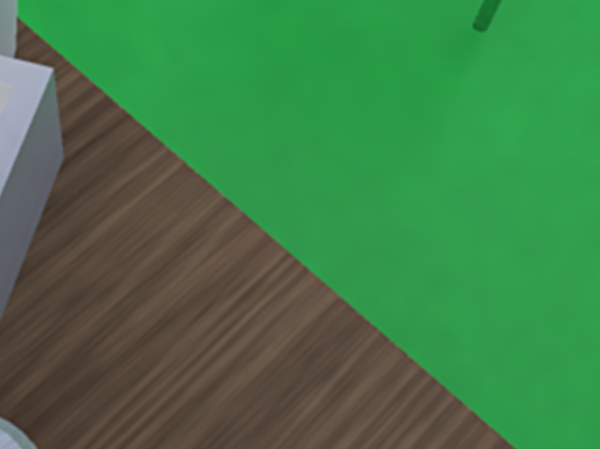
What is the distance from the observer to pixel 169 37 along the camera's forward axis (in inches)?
66.82

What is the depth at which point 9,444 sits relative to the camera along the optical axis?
299 millimetres

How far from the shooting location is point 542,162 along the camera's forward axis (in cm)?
168.1

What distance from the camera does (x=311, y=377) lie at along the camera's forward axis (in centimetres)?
45.5
